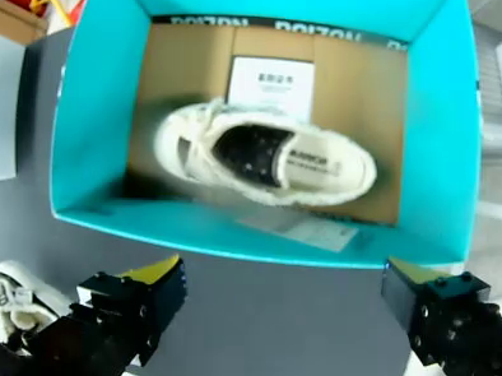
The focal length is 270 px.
the shoe at (266, 156) width (real) (cm)	8.5
